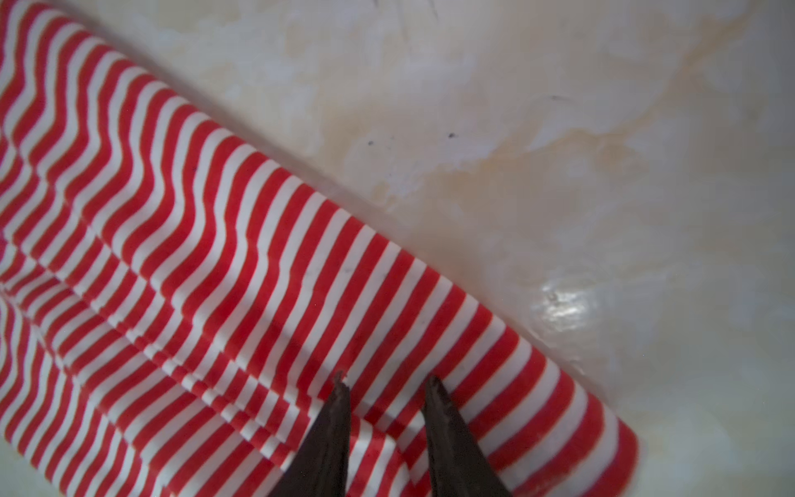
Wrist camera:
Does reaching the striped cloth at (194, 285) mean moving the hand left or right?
left
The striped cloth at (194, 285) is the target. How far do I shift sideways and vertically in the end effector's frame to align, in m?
0.070 meters left, 0.026 meters up
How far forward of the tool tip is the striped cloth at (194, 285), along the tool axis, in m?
0.024 meters
